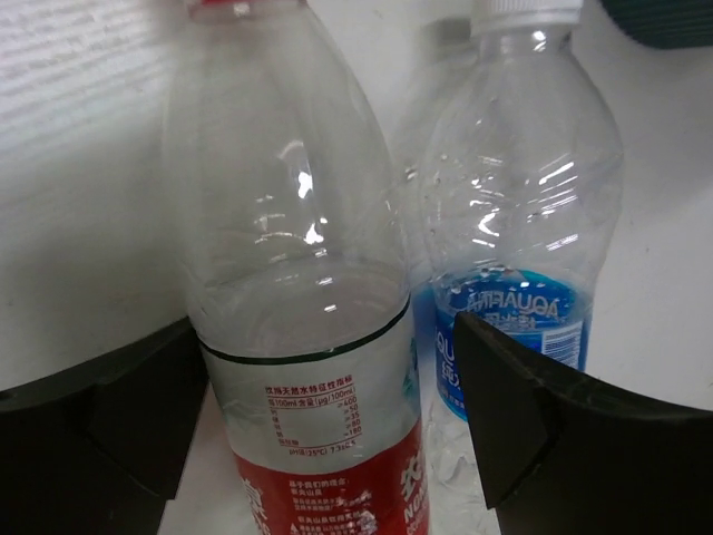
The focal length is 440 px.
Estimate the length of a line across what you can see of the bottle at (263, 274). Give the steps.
True size ≈ 8.0 cm
Opposite edges: (186, 286), (403, 254)
Size in the image = √((403 − 186)² + (286 − 254)²) = 219 px
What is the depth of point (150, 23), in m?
0.116
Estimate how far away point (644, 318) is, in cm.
28.1
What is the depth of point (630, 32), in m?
0.195
